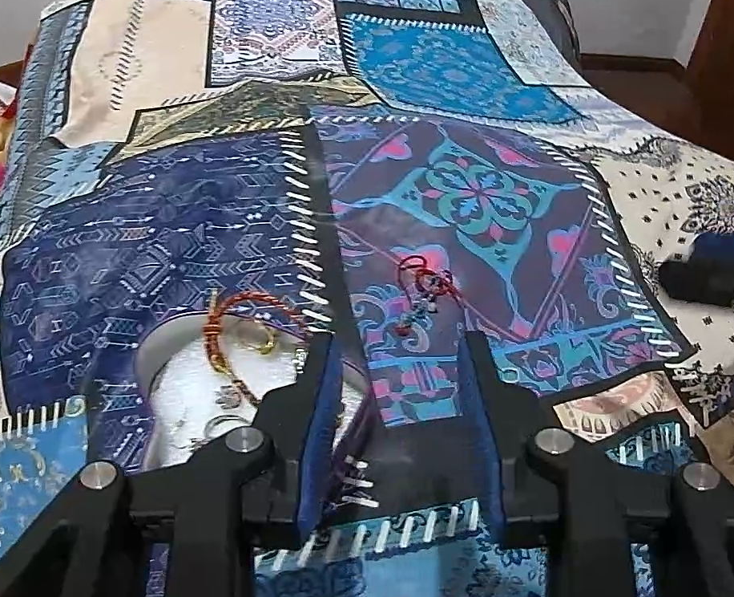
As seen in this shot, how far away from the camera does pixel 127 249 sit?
10.01 inches

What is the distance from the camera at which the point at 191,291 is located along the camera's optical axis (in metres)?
0.248

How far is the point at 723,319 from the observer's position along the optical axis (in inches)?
10.03

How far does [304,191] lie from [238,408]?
146 mm

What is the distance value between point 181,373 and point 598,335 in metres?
0.228

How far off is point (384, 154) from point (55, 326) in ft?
0.744

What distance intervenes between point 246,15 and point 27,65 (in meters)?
0.298

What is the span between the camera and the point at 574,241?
0.966ft

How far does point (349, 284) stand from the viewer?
0.264 meters

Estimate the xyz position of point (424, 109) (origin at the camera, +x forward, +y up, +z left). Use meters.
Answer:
(0.430, 0.174, -0.052)

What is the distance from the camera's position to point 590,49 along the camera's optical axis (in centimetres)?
166.5

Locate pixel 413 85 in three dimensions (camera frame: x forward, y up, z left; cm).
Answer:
(52.3, 24.1, -5.1)

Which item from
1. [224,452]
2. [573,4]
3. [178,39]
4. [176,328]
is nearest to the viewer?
[224,452]

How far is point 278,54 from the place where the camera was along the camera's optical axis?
52.9 centimetres

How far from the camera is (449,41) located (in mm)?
601

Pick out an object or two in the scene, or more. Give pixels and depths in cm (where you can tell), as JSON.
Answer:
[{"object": "orange braided bracelet", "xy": [233, 324]}, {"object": "patchwork bedspread", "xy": [480, 83], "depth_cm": 55.6}, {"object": "white tray", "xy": [176, 348], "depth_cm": 21.1}]

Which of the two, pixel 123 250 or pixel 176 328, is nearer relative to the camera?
pixel 176 328

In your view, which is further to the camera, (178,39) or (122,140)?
(178,39)
